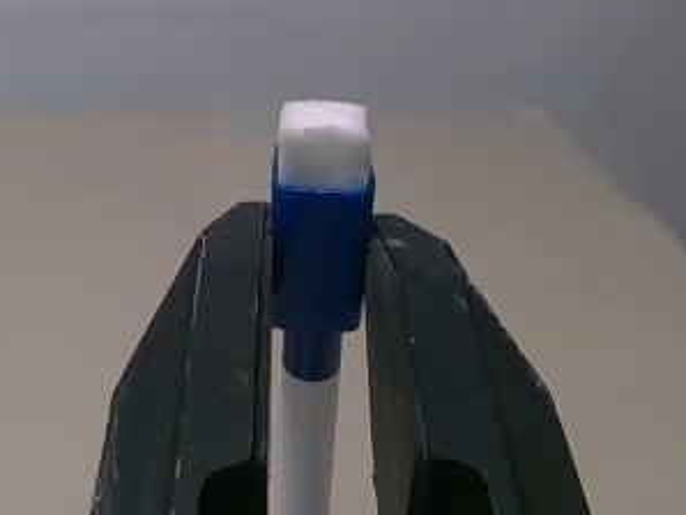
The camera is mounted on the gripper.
the point at (436, 513) depth (from camera)	8.9 centimeters.
3D dist the point at (447, 33) to the point at (146, 500)	135.6 centimeters.
depth at the point at (258, 40)	133.2 centimeters.
the point at (447, 33) camera distance	137.5 centimeters.
the point at (86, 233) rearward offset from the point at (461, 513)	63.6 centimeters.
the point at (146, 500) observed depth	8.0 centimeters.
depth reading for the point at (654, 302)	66.2 centimeters.
est. distance the point at (258, 40) to the point at (654, 302)	83.0 centimeters.
